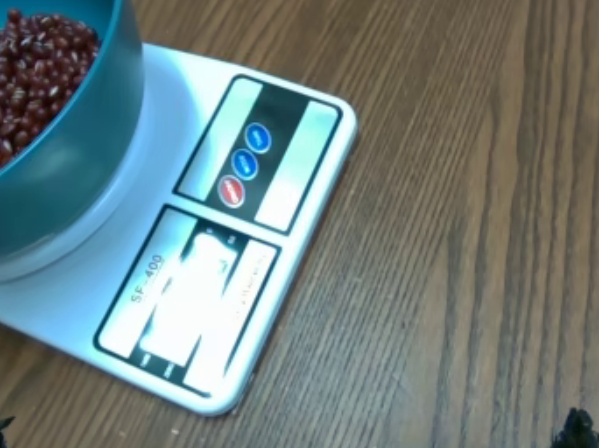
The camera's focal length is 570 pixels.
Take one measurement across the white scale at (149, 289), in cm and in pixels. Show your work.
Real size ≈ 15.1 cm
Edge pixels: (68, 352), (199, 56)
Size in pixels = √((199 - 68)² + (352 - 56)²) = 324 px
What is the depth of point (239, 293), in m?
0.232
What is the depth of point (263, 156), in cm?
25.3
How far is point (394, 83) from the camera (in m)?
0.279
